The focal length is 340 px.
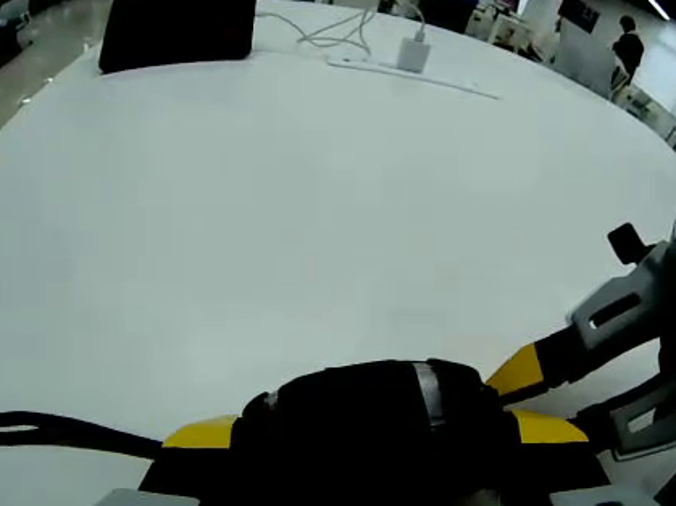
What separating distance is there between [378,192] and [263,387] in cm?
16.3

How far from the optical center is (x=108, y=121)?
0.269 m

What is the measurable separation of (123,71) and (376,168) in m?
0.372

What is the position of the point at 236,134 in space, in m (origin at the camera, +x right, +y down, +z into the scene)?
(-0.090, -0.101, 0.276)

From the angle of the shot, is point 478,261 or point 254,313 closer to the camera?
point 254,313

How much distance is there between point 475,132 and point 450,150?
73 mm

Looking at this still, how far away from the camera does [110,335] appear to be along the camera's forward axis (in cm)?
15.1

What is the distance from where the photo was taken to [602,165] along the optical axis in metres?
0.412

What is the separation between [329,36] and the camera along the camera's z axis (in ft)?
1.694

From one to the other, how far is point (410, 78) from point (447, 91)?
2.24 inches

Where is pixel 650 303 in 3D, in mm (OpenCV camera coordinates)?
(141, 24, 107)

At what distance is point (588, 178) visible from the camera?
36.2 cm

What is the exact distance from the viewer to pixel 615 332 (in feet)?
0.379

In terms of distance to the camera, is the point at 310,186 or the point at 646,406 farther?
the point at 310,186

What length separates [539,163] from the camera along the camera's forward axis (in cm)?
34.8

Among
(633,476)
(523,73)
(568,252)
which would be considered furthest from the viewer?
(523,73)

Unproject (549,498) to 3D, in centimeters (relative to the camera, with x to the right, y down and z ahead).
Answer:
(4.5, 5.6, 5.1)

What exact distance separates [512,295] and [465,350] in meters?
0.061

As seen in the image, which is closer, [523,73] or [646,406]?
[646,406]

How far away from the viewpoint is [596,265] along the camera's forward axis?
0.247 meters

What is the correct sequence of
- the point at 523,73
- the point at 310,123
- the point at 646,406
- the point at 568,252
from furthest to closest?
the point at 523,73, the point at 310,123, the point at 568,252, the point at 646,406

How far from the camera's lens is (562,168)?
35.6 centimetres

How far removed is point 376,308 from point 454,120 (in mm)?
284
